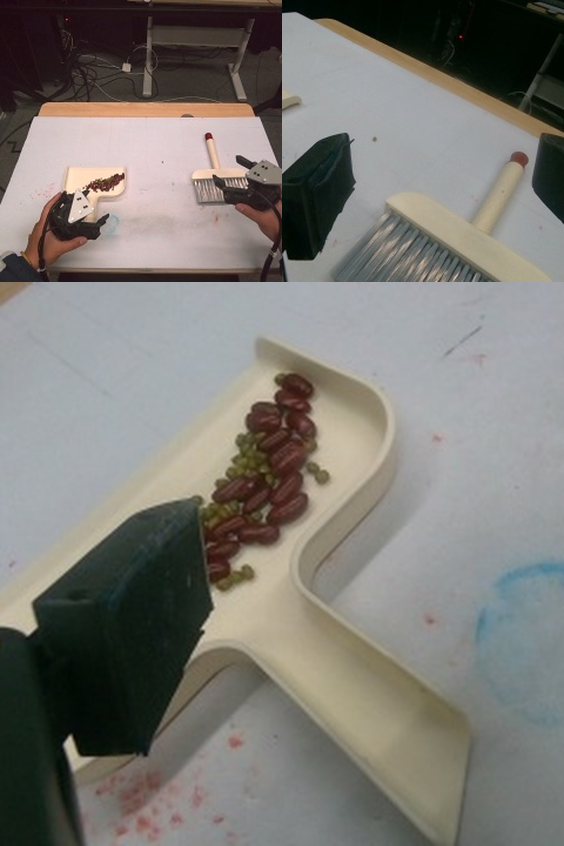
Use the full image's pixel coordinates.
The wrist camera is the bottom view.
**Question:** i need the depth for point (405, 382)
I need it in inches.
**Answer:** 8.0

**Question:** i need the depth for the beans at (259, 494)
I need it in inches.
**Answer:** 7.7

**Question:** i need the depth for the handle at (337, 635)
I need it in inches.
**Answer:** 6.3

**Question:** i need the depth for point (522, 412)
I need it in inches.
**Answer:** 6.9

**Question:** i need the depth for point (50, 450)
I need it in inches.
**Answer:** 10.3

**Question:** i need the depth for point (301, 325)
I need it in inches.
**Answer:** 9.6

